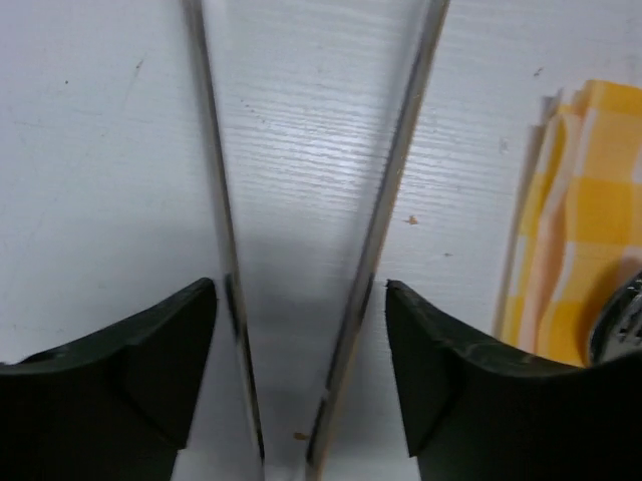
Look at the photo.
The distance between the camera and the point at (95, 215) comes out to 0.160 m.
The distance between the camera and the point at (39, 308) comes out to 0.162 m.
The distance between the camera and the point at (209, 436) comes out to 0.169 m.
The distance between the camera and the point at (313, 134) comes out to 0.162 m.
The distance between the camera and the point at (317, 77) comes out to 0.161 m.
The distance between the camera and the point at (282, 435) comes out to 0.171 m.
The depth of the point at (97, 343) is 0.085 m.
